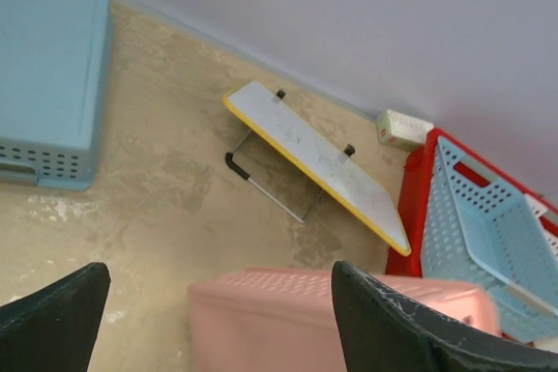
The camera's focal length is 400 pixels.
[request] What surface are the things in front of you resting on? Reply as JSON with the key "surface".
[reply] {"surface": "tan floor"}
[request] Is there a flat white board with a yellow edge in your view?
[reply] Yes, there is.
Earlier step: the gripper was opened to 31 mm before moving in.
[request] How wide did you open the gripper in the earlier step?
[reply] I opened the gripper to 31 mm.
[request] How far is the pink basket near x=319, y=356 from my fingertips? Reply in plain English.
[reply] The pink basket near x=319, y=356 lies roughly 0.166m from the fingertips.
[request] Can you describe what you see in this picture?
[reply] A tilted white board with a yellow edge and metal legs rests on a tan floor by a pale wall, with blue, red and pink plastic containers around it and two dark gripper fingers in the foreground.
